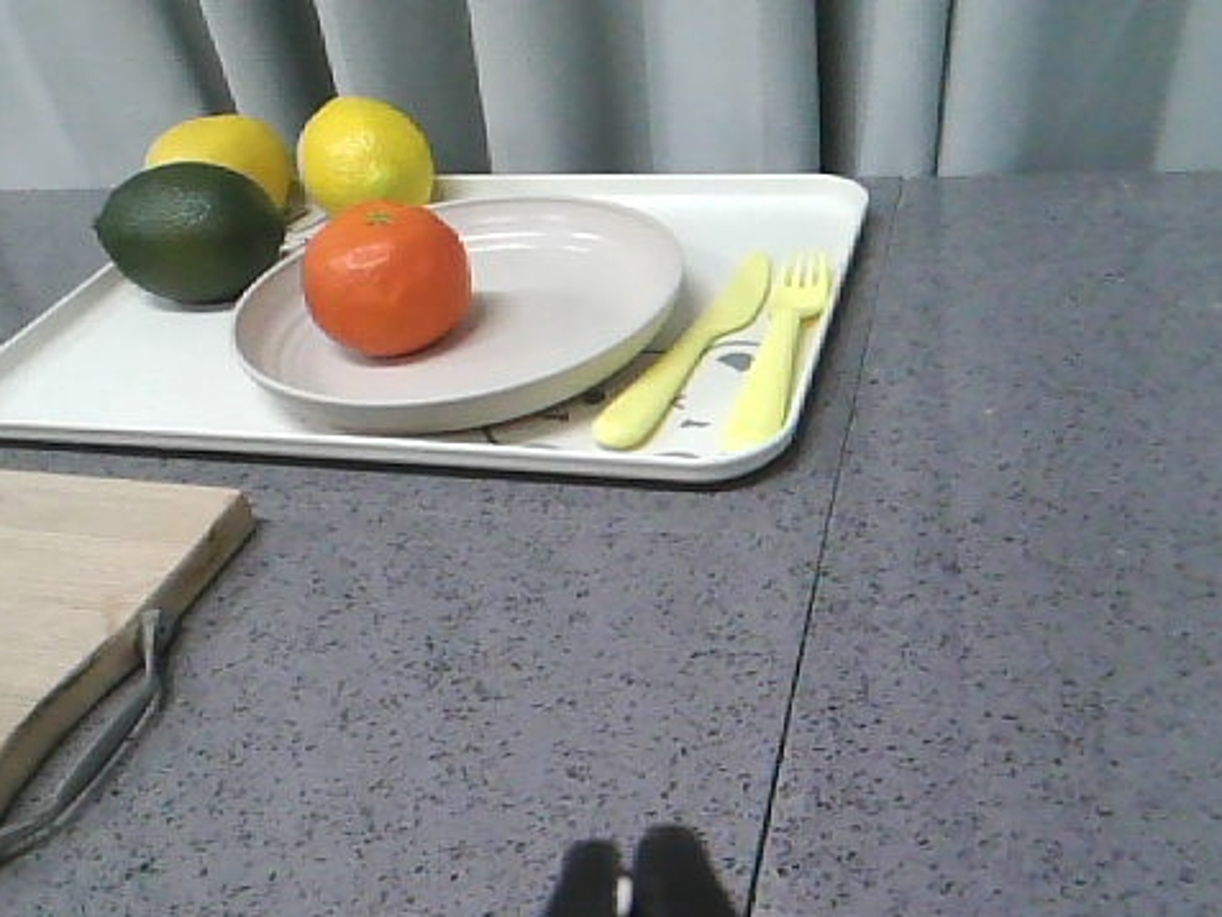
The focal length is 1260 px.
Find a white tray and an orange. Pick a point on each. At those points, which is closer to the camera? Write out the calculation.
White tray: at (124, 370), depth ≈ 58.2 cm
Orange: at (385, 267), depth ≈ 52.3 cm
Compare the depths: 52.3 < 58.2
Closer to the camera: orange
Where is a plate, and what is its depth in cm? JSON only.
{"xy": [577, 280], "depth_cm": 59.8}
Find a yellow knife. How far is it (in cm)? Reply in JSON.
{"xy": [628, 421], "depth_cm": 48.6}
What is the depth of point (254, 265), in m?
0.618
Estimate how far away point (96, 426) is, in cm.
52.2
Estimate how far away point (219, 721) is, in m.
0.391
